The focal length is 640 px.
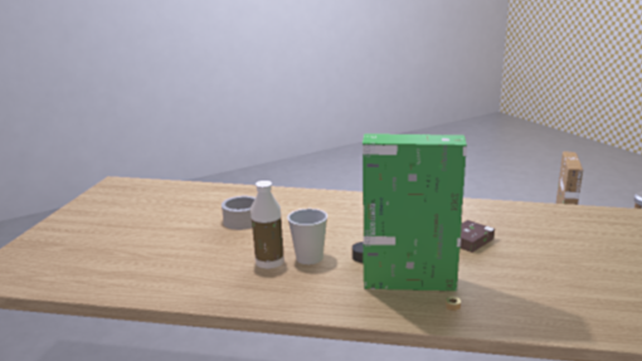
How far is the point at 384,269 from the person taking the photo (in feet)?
3.993

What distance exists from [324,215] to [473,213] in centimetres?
42.3

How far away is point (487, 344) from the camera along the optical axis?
1065 mm

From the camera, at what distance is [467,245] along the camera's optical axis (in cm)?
136.3

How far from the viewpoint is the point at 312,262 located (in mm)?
1340

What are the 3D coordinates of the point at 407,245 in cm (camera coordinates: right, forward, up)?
(16.3, 119.3, -12.3)

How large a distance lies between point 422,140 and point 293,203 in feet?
1.916

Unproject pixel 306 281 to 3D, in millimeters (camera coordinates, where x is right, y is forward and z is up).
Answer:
(-29, 1277, -201)

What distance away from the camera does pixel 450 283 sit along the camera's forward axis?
121.1cm

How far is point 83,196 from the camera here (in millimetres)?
1732

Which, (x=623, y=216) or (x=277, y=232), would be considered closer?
(x=277, y=232)

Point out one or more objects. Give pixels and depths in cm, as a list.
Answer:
- bottle (267,228): 130.0 cm
- box (412,210): 116.5 cm

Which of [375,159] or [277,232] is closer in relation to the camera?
[375,159]

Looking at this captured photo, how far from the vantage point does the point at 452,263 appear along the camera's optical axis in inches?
47.02

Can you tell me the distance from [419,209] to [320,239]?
9.96 inches

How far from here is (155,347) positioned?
231.5cm

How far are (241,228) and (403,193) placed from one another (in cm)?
49.5
